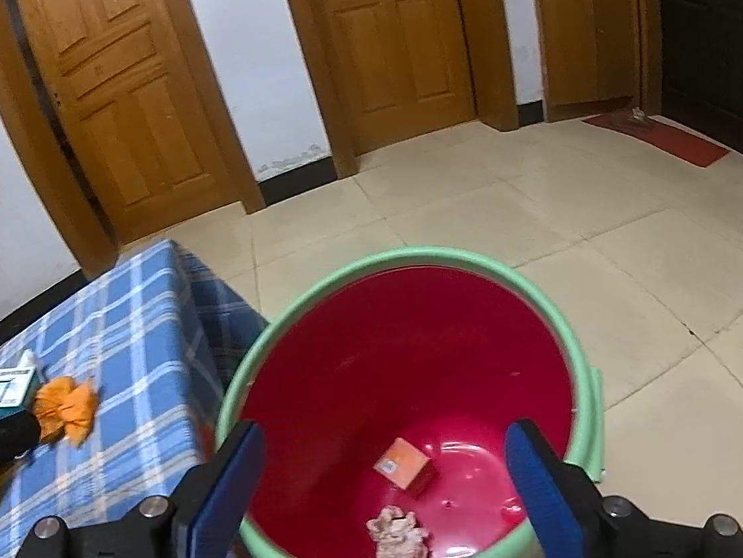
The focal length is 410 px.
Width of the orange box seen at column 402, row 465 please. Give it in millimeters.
54
